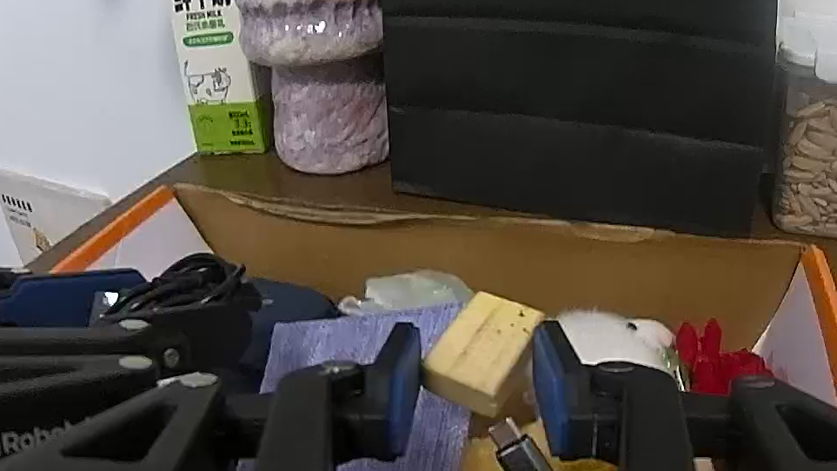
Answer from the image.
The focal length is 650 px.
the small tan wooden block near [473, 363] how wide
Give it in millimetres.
20
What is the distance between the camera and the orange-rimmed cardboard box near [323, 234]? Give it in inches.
12.5
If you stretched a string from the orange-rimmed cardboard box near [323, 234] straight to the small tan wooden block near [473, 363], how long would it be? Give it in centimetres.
18.9
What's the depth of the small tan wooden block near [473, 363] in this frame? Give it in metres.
0.145
